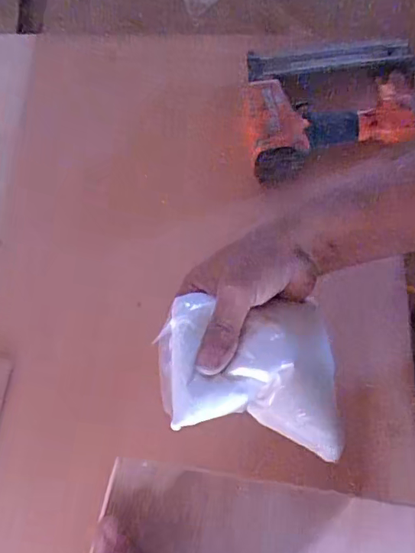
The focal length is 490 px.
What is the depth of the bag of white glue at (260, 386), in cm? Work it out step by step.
Opposite edges: (159, 376), (335, 376)
Physical size ≈ 13.1 cm
Apparent size = 335 - 159 = 176 px
Distance from the camera = focal length * physical size / apparent size = 490 * 13.1 / 176 = 36.5 cm
